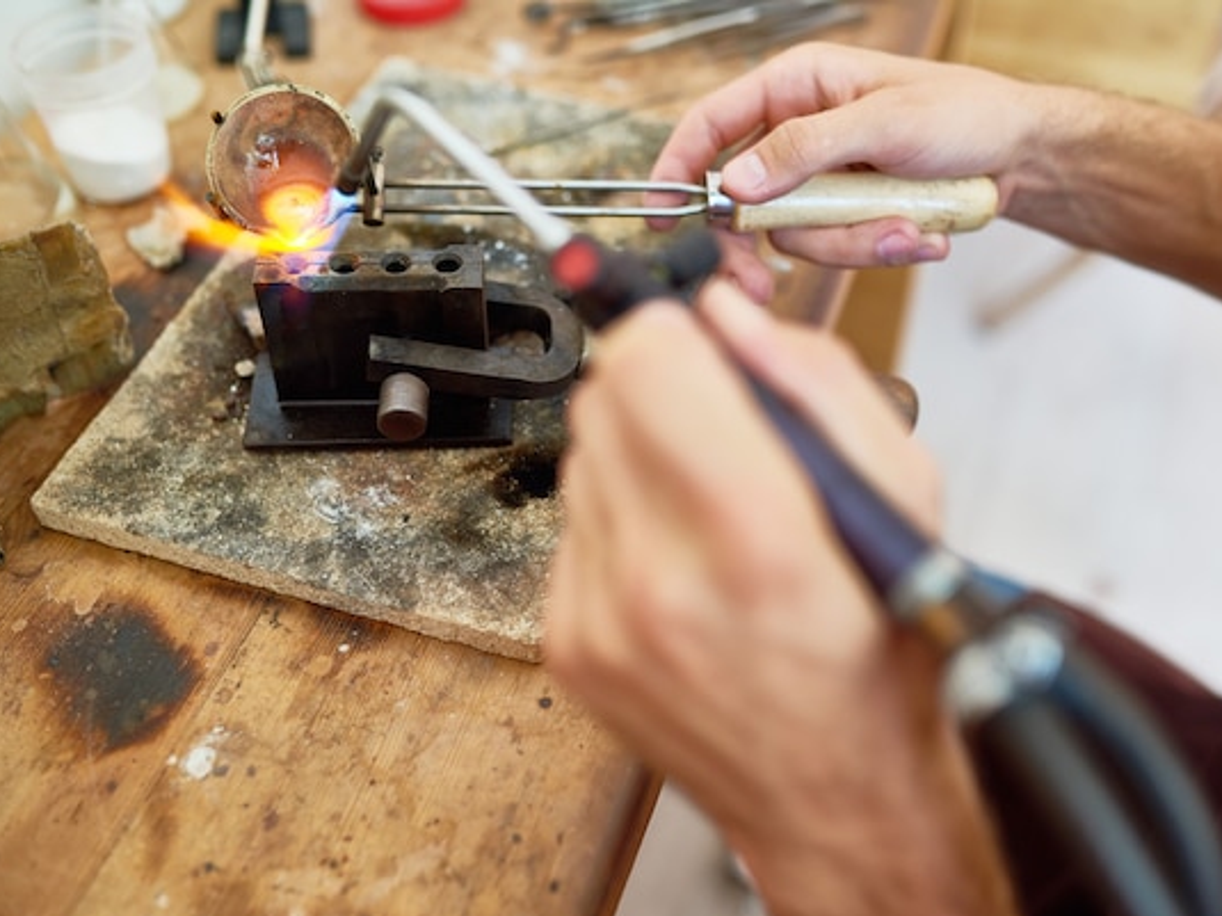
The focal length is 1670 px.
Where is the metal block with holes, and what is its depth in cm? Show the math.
Pixel: (400, 350)
Opposite edges: (259, 357), (581, 343)
Span in pixels = √((581 − 259)² + (357 − 343)²) = 322 px
True span ≈ 12.1 cm
Distance = focal length × true span ÷ span in pixels = 1670 × 12.1 ÷ 322 = 62.8 cm
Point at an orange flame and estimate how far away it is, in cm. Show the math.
Pixel: (282, 215)
Opposite edges: (181, 222), (348, 220)
Span in pixels = √((348 − 181)² + (222 − 220)²) = 167 px
True span ≈ 6.6 cm
Distance = focal length × true span ÷ span in pixels = 1670 × 6.6 ÷ 167 = 66.0 cm
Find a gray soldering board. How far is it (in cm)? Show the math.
Pixel: (352, 499)
Opposite edges: (211, 572), (649, 124)
Span in pixels = √((649 − 211)² + (572 − 124)²) = 627 px
True span ≈ 23.6 cm
Distance = focal length × true span ÷ span in pixels = 1670 × 23.6 ÷ 627 = 62.9 cm
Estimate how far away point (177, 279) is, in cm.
72.0
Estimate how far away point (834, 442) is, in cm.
47.0
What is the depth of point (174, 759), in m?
0.571
